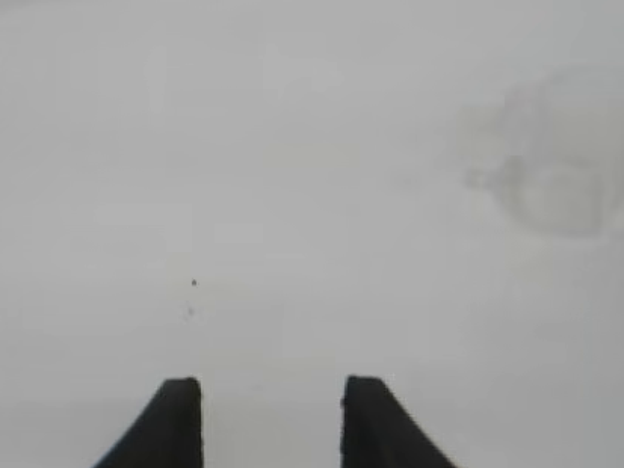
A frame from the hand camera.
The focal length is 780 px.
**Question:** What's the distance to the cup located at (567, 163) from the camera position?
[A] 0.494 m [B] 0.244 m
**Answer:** [A] 0.494 m

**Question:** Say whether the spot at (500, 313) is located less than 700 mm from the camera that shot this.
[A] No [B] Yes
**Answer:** [B] Yes

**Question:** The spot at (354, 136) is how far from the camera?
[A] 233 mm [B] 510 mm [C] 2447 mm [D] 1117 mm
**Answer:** [B] 510 mm

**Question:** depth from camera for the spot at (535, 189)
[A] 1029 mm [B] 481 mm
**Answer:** [B] 481 mm

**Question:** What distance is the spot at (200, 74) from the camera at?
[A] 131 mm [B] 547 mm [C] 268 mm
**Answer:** [B] 547 mm

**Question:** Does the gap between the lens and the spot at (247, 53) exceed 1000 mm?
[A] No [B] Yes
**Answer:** [A] No

